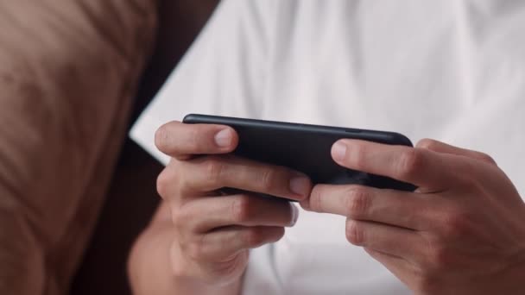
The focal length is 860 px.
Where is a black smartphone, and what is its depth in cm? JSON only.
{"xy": [306, 148], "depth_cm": 52.4}
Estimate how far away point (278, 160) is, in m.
0.548
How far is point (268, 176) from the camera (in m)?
0.540
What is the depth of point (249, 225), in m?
0.577
